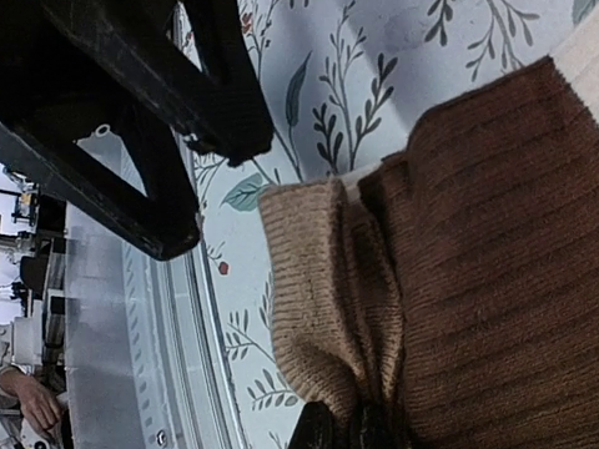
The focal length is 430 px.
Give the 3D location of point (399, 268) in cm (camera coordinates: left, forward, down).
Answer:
(-2.2, 9.1, 1.0)

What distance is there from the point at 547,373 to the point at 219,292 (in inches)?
5.49

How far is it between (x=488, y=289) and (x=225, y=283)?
0.400 ft

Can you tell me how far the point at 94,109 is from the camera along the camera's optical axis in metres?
0.121

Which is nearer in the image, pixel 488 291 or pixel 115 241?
pixel 488 291

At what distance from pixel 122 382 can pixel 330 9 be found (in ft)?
0.919

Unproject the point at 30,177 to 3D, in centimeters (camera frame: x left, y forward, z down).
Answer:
(7.4, 10.0, -1.2)

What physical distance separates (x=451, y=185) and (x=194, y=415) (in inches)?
6.52

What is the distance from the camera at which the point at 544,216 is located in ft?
0.218

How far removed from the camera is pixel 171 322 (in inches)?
8.52

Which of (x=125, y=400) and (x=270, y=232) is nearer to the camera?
(x=270, y=232)

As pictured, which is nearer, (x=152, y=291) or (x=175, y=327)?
(x=175, y=327)

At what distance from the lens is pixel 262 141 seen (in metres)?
0.086

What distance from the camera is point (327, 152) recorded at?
131mm

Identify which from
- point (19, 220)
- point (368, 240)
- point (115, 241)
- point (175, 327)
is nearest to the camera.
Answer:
point (368, 240)

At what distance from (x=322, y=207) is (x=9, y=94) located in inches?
3.72

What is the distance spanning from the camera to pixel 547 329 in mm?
62

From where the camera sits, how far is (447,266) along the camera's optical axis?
0.079m

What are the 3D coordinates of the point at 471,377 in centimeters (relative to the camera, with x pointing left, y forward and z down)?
(-3.1, 7.1, 2.9)

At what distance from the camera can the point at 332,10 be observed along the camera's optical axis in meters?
0.141

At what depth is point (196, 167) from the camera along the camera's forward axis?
216 millimetres

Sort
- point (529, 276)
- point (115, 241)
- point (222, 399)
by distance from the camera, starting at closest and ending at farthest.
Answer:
1. point (529, 276)
2. point (222, 399)
3. point (115, 241)

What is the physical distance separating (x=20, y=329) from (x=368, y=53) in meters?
0.942
